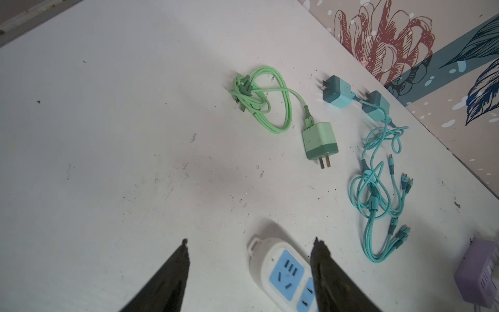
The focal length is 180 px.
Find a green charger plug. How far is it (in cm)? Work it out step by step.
Location: (319, 140)
Opposite edges: (303, 139), (333, 133)
Size in the image = sqrt((333 - 303)**2 + (139 - 133)**2) = 31 px
Actual size ~ 4.4 cm
Distance = focal length * actual size / size in the image = 180 * 4.4 / 31 = 25.5 cm
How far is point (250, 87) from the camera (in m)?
0.252
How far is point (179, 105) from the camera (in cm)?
21.7
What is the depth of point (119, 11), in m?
0.217
